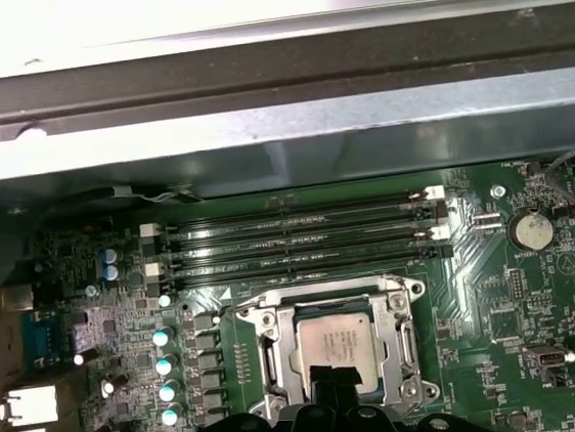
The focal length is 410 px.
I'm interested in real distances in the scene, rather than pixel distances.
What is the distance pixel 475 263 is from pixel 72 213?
0.214 meters

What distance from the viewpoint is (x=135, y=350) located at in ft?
0.732

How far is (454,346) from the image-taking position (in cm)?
21.5

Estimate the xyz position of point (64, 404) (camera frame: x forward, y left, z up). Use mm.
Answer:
(201, 109, -93)

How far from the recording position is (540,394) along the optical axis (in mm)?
212

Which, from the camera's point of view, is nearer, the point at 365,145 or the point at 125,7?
the point at 365,145

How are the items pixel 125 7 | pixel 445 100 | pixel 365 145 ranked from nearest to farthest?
pixel 445 100 < pixel 365 145 < pixel 125 7

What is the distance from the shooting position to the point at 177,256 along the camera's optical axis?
0.726 ft

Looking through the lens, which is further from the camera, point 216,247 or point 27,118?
point 216,247

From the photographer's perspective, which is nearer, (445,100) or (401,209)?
(445,100)

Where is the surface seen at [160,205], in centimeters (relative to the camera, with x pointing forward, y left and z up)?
(22.5, 7.0, 0.6)

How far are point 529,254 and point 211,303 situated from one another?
0.176m

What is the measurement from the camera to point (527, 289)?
21.5 centimetres

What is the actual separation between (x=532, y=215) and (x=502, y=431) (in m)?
0.117

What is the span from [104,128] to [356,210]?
0.524ft

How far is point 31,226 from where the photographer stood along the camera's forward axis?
18.7cm

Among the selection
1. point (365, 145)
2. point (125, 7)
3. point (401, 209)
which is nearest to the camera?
point (365, 145)

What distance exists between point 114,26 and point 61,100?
213 millimetres

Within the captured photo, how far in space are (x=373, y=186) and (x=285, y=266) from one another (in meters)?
0.064

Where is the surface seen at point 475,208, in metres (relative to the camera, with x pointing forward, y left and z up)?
(0.218, -0.103, 0.004)

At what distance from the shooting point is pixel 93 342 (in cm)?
22.4

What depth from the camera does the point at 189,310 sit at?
22.2 centimetres

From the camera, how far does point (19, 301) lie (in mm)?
202
